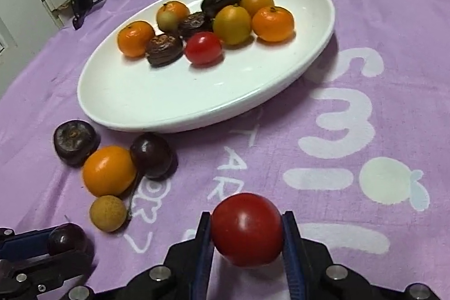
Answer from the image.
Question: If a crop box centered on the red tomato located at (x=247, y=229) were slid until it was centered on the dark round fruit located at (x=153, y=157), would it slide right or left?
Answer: Left.

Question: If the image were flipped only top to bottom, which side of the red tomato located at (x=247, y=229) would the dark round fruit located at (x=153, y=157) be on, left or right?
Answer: Left.

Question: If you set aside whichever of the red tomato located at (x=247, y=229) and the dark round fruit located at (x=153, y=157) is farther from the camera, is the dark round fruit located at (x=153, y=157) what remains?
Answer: No.

